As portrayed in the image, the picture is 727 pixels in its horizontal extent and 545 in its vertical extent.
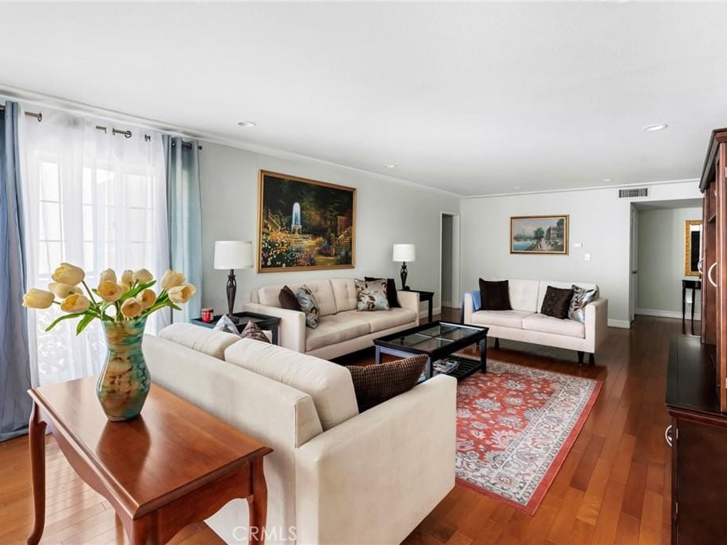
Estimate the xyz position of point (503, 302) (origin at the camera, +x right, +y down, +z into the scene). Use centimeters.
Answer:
(186, 40, 517)

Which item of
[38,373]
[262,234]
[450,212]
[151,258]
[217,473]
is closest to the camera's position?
[217,473]

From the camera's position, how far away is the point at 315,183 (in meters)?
4.87

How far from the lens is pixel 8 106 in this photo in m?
2.64

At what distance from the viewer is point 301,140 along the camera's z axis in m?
3.85

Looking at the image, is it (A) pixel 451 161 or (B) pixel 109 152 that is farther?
(A) pixel 451 161

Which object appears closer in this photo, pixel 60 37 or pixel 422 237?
pixel 60 37

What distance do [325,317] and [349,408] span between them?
306cm

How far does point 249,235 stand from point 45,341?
6.44ft

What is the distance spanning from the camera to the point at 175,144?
354 cm

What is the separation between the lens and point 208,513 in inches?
41.7

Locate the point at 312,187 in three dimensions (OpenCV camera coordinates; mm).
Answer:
(-635, -1053, 4847)

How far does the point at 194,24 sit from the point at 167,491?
1.97 metres

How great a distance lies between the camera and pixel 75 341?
3000 millimetres

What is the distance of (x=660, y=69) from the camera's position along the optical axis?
2.26 metres

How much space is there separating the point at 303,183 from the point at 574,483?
393 cm

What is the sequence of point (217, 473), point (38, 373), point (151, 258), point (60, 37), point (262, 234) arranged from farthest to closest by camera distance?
1. point (262, 234)
2. point (151, 258)
3. point (38, 373)
4. point (60, 37)
5. point (217, 473)

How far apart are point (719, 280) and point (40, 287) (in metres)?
3.99

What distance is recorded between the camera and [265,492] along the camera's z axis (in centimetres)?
119

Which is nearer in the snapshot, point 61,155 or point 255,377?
point 255,377

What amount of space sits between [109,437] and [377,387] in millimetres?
949

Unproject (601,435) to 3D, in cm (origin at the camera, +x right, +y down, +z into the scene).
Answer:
(165, 113, 271)

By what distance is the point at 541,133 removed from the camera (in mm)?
3554
